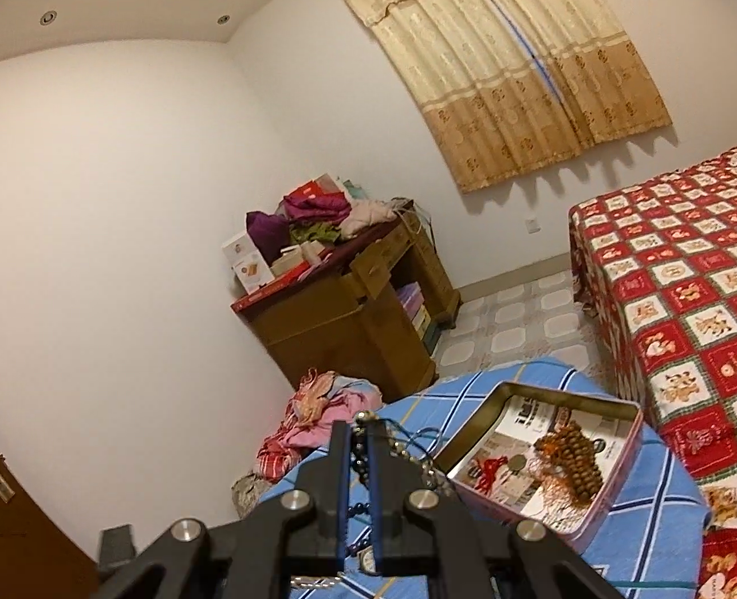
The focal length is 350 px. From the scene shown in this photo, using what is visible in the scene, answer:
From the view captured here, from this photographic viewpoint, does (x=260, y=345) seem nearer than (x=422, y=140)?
Yes

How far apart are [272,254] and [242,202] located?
1.570ft

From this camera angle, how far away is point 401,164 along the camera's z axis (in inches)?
84.42

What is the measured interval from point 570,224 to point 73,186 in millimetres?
1980

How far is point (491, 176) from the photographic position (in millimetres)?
1922

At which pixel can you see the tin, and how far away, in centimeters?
[617,479], 21.5 centimeters

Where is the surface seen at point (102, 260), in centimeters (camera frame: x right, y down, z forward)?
(-99.6, -18.1, 104.6)

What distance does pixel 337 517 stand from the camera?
7.1 centimetres

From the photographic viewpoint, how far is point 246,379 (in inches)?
57.22

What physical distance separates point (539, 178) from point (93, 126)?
2.395m

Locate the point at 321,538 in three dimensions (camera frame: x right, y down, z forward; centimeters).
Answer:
(-1.0, 5.2, 6.4)

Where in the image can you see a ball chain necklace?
[416, 458]

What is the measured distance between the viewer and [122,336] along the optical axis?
1039 mm

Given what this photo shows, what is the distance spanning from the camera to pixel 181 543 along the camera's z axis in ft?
0.173

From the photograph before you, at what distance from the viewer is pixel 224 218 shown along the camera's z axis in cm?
164.9

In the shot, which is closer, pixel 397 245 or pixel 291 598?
pixel 291 598

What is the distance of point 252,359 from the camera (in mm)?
1521

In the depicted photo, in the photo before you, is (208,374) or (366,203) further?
(366,203)

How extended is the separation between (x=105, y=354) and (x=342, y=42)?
7.303 ft
